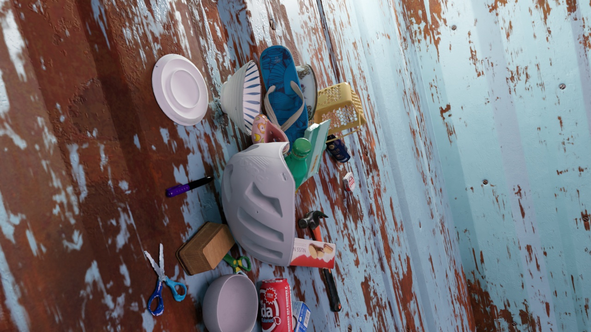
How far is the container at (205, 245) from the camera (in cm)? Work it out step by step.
Opposite edges: (227, 226), (184, 270)
Physical span ≈ 12.5 cm
Span in pixels = sqrt((227 - 184)^2 + (270 - 226)^2) = 62 px
Focal length ≈ 420 px
Distance = focal length * physical span / span in pixels = 420 * 12.5 / 62 = 84.7 cm
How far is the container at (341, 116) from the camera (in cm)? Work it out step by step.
Opposite edges: (310, 121), (360, 101)
Physical span ≈ 16.7 cm
Span in pixels = sqrt((360 - 310)^2 + (121 - 101)^2) = 54 px
Distance = focal length * physical span / span in pixels = 420 * 16.7 / 54 = 129.9 cm
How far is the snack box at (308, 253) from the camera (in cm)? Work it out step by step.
Opposite edges: (292, 251), (335, 256)
Physical span ≈ 11.7 cm
Span in pixels = sqrt((335 - 292)^2 + (256 - 251)^2) = 43 px
Distance = focal length * physical span / span in pixels = 420 * 11.7 / 43 = 114.3 cm
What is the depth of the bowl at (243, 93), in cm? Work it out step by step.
Opposite edges: (250, 60), (250, 135)
Physical span ≈ 17.9 cm
Span in pixels = 135 - 60 = 75 px
Distance = focal length * physical span / span in pixels = 420 * 17.9 / 75 = 100.2 cm
